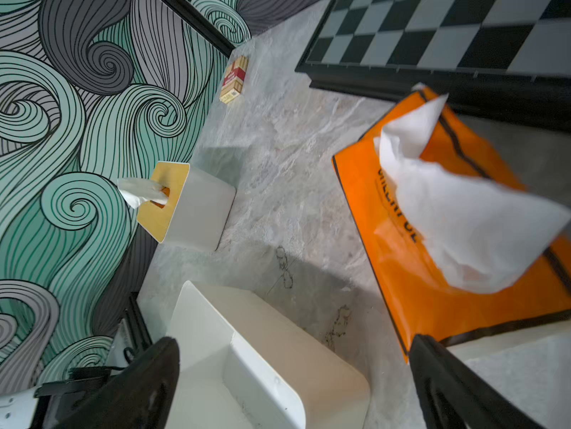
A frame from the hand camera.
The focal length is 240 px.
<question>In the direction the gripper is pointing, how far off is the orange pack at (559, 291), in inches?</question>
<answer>The orange pack at (559, 291): 0.5 in.</answer>
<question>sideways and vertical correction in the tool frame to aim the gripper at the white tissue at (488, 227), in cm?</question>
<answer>It's 8.4 cm to the right and 3.6 cm up.</answer>
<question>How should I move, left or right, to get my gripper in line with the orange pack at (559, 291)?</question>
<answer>Right!</answer>
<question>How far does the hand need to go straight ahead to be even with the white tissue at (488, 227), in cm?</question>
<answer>2.8 cm more.</answer>
